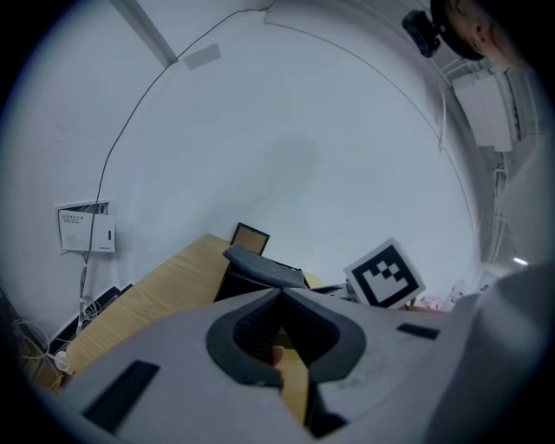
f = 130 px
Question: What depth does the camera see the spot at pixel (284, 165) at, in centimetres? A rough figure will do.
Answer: Depth: 54 centimetres.

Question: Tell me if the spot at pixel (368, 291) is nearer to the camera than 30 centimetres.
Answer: yes

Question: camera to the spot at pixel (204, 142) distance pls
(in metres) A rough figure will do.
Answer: That's 0.49 metres.

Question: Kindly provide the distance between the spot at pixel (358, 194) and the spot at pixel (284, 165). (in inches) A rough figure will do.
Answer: 16 inches

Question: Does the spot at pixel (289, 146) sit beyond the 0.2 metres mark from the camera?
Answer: yes

